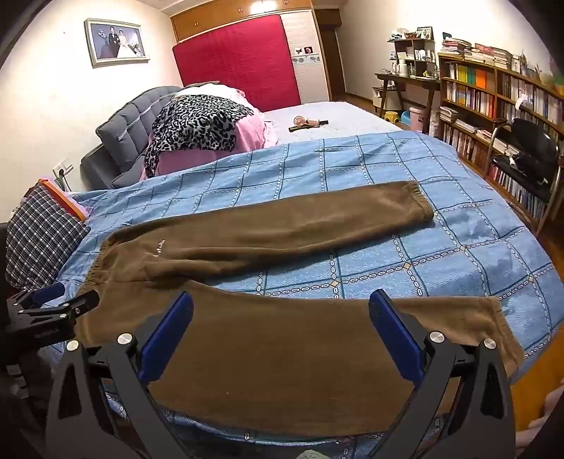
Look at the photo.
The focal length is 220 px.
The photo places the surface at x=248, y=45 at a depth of 2.361 metres.
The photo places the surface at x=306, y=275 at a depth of 0.366 metres.
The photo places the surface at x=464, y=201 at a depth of 0.385 metres.
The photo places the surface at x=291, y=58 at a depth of 2.788 metres.
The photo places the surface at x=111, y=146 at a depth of 1.071 metres.
